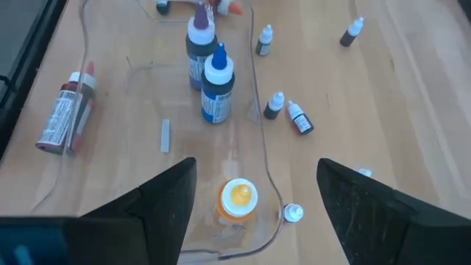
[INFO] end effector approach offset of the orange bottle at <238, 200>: 2.0 in.
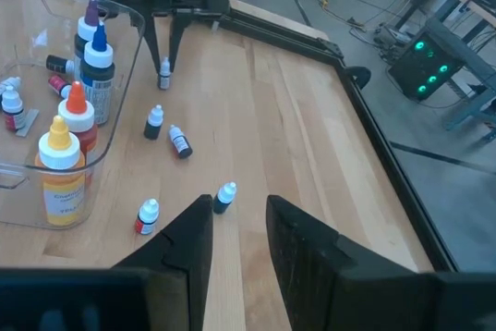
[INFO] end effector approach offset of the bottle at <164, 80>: 14.0 in.
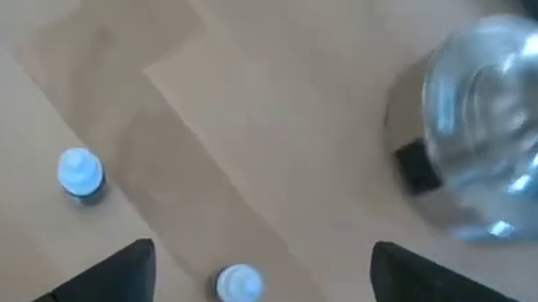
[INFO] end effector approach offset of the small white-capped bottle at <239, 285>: 2.3 in.
